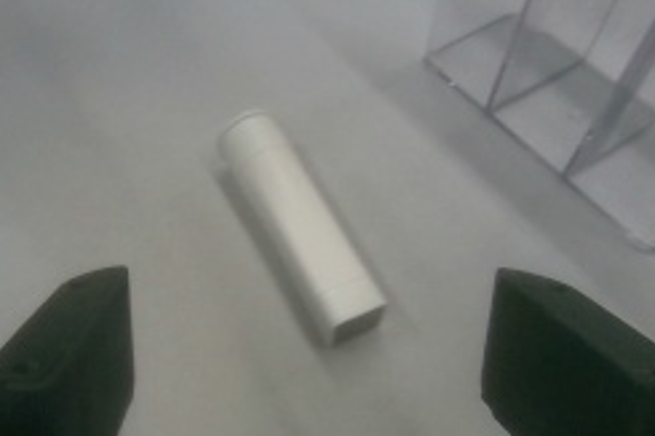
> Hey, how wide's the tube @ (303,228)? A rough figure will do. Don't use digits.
Two centimetres.
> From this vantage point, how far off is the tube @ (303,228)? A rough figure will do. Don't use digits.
Nineteen centimetres.
